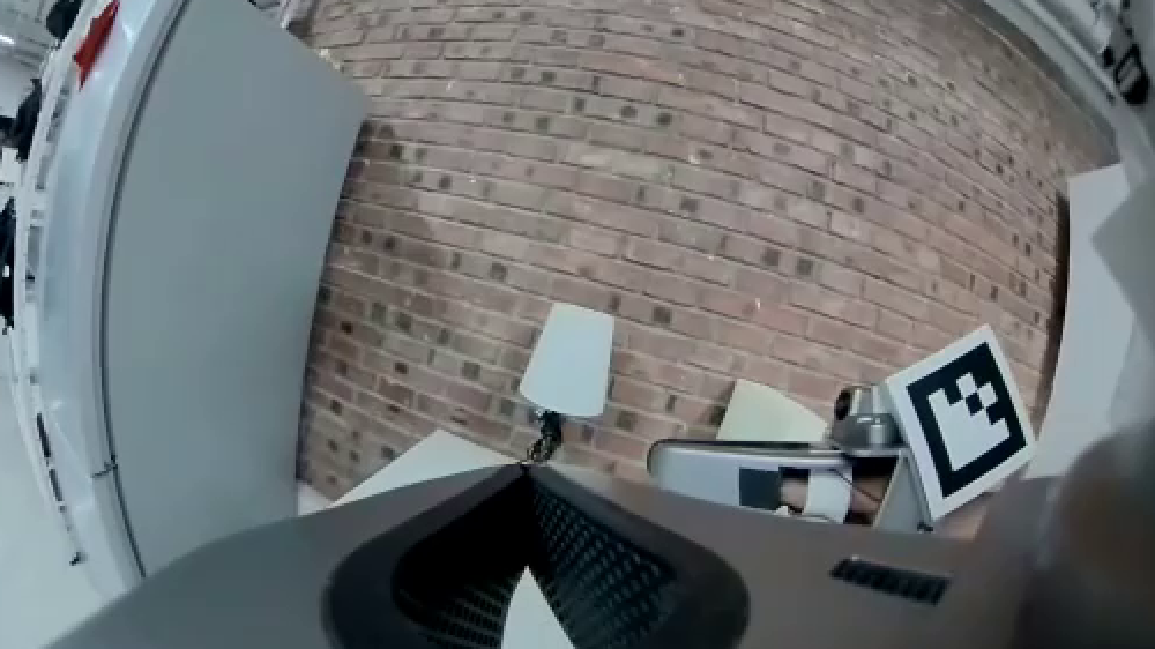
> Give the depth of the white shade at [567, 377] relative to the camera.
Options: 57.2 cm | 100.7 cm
57.2 cm
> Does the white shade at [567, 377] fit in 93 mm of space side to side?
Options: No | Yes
No
